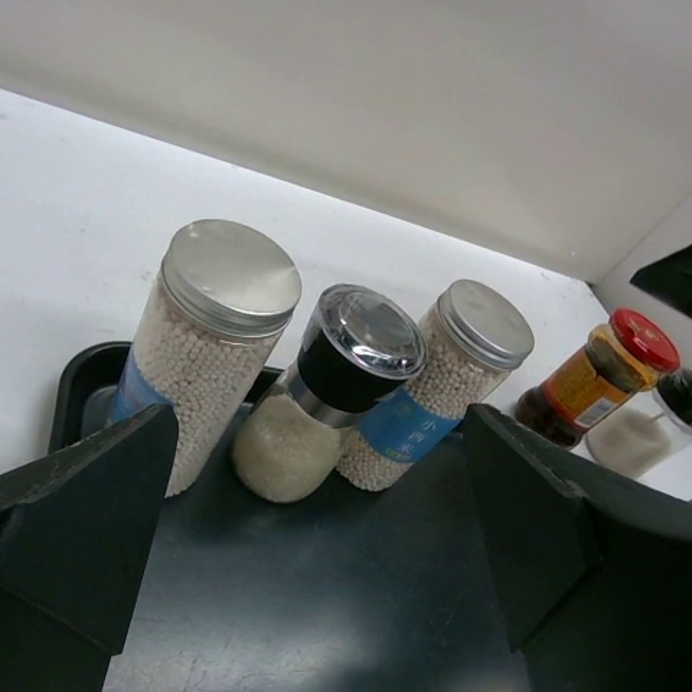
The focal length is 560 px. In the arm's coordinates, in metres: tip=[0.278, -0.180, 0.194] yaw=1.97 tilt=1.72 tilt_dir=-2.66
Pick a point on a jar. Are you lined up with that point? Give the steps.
Jar: pixel (225, 291)
Spot straight below the gripper: (136, 656)
Gap right in the image ≈ -0.027 m, ignoring height (the point only appears right of the landing spot because of the viewpoint)
Gap up in the image ≈ 0.079 m
Image right, in the arm's axes = (cos(yaw), sin(yaw)) = (cos(1.97), sin(1.97)) = (-0.389, 0.921)
Image up, in the arm's axes = (-sin(yaw), cos(yaw)) = (-0.921, -0.389)
Move = gap right × image right + gap up × image up = -0.027 × (-0.389, 0.921) + 0.079 × (-0.921, -0.389) = (-0.062, -0.056) m
New position = tip + move = (0.278, -0.180) + (-0.062, -0.056) = (0.216, -0.236) m
Length of the move = √((-0.062)² + (-0.056)²) = 0.084 m
Lined up (within 0.02 m)? 0.084 ≥ 0.02, so no
